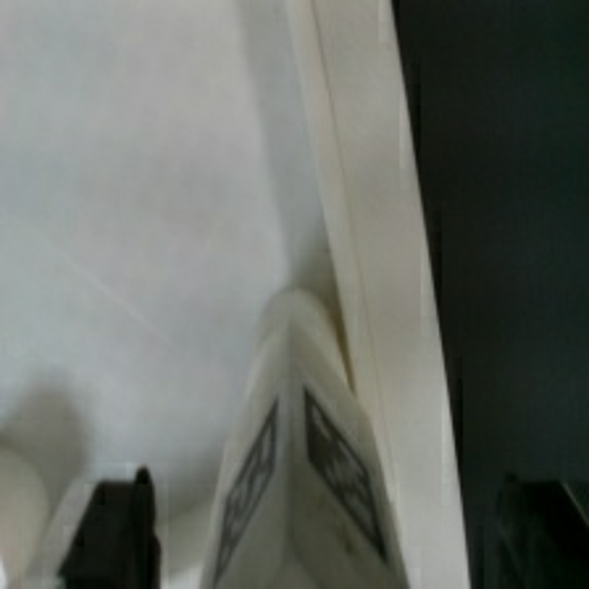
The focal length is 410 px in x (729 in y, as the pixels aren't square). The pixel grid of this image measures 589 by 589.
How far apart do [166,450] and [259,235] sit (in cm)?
5.5

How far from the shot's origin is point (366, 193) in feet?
0.384

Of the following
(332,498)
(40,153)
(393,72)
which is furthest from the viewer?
(40,153)

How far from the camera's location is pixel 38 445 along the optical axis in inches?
5.77

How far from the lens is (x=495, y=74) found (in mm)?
137

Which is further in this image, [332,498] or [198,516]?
[198,516]

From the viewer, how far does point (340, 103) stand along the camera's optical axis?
11.4 centimetres

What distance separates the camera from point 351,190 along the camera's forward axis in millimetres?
117

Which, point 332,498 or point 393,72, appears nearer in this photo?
point 332,498

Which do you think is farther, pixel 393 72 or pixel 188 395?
pixel 188 395

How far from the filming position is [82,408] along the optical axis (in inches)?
5.73

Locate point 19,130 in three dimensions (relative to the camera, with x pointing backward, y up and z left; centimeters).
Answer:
(-13.4, 2.9, 9.0)

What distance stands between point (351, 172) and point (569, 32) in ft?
0.270

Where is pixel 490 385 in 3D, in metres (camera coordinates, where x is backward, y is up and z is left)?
(-0.151, -0.019, -0.070)

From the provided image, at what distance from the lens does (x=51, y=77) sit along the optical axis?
0.132 meters

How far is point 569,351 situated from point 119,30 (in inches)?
6.53

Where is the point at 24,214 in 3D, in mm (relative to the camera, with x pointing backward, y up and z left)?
(-137, 14, 90)

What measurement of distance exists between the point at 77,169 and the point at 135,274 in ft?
0.085

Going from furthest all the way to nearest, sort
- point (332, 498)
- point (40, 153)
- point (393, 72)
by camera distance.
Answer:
1. point (40, 153)
2. point (393, 72)
3. point (332, 498)

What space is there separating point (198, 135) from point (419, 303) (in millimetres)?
76

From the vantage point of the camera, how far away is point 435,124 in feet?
0.454

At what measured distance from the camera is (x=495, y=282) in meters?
0.146
